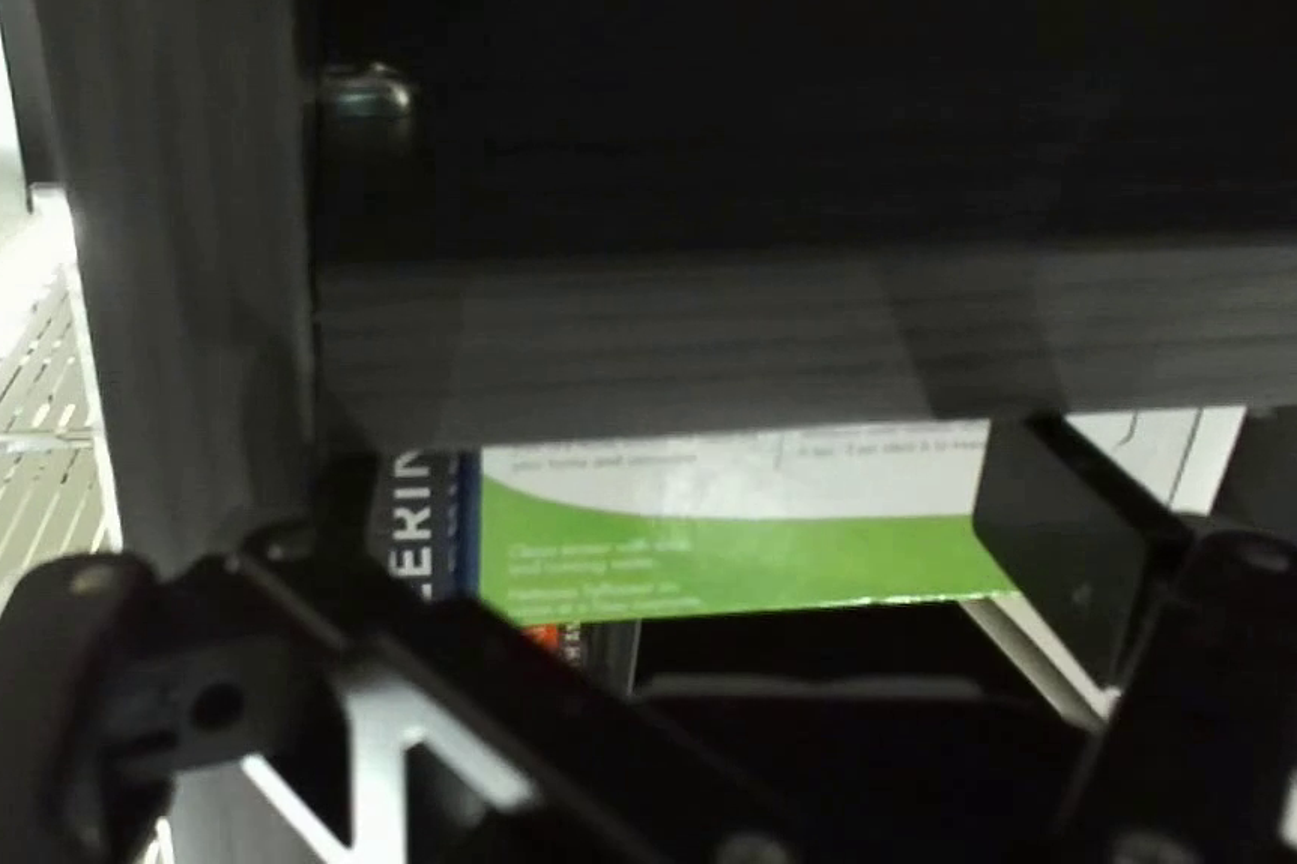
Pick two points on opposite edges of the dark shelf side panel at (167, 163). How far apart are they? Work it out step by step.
Actual span ≈ 2.5 cm
Endpoints: (61, 177), (303, 146)
Span in pixels = √((303 − 61)² + (177 − 146)²) = 244 px
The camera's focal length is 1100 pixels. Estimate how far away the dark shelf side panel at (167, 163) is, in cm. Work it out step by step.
Depth = focal length × actual span ÷ span in pixels = 1100 × 2.5 ÷ 244 = 11.3 cm
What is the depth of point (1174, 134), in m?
0.174
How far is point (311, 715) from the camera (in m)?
0.118
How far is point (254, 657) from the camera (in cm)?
11.3
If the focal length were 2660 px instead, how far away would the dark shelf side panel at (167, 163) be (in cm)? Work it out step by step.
Depth = focal length × actual span ÷ span in pixels = 2660 × 2.5 ÷ 244 = 27.3 cm
